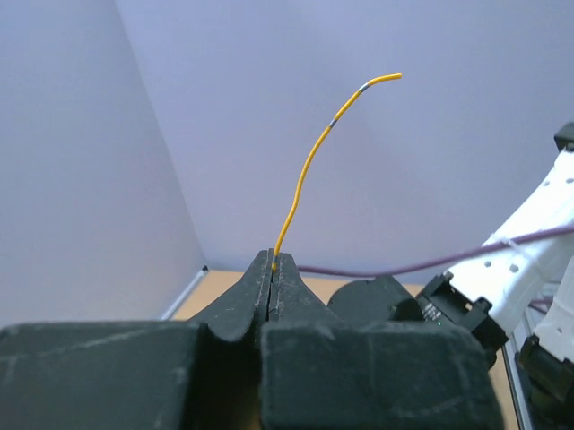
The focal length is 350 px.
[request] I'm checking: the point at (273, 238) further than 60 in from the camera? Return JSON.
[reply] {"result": false}
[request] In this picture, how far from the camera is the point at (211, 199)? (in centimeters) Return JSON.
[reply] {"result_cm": 90.5}
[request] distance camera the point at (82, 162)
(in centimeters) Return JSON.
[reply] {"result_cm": 64.5}
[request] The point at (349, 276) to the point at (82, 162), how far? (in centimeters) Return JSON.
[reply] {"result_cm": 62.4}
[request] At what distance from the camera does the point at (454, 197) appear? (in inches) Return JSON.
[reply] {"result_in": 27.5}
